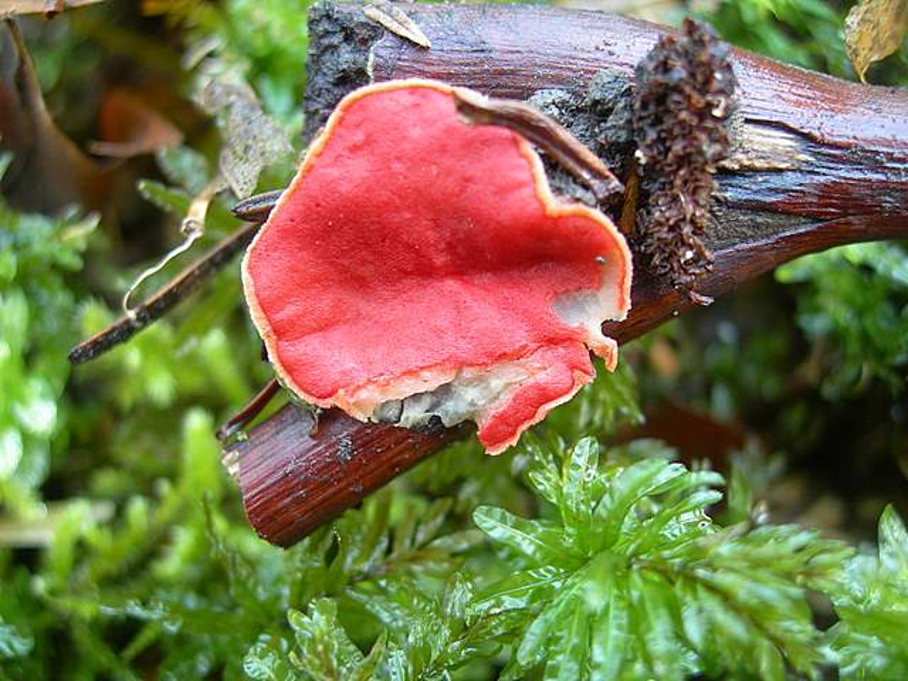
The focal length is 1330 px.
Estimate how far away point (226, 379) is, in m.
0.19
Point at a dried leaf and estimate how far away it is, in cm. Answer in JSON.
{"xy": [243, 134], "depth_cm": 15.7}
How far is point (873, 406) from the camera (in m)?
0.17
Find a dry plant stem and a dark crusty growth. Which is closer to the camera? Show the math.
Dry plant stem: pixel (163, 297), depth ~ 15.5 cm
Dark crusty growth: pixel (680, 149), depth ~ 12.5 cm
Comparison: 12.5 < 15.5
Answer: dark crusty growth
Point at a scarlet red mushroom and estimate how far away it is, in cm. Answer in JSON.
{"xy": [433, 271], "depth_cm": 12.6}
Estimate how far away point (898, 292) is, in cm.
17.1
